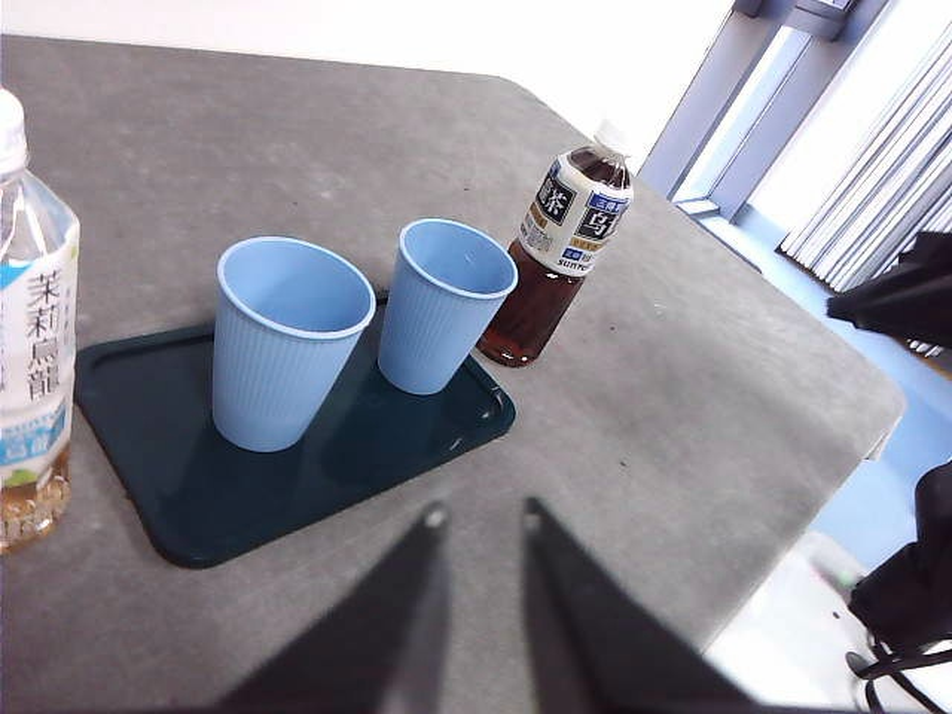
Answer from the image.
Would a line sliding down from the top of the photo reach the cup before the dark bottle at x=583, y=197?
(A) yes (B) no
(B)
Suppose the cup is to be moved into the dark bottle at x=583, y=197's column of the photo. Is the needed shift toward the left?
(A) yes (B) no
(B)
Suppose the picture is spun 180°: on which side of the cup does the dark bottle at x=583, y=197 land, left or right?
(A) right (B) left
(B)
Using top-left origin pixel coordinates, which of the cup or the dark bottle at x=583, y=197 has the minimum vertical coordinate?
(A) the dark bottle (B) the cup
(A)
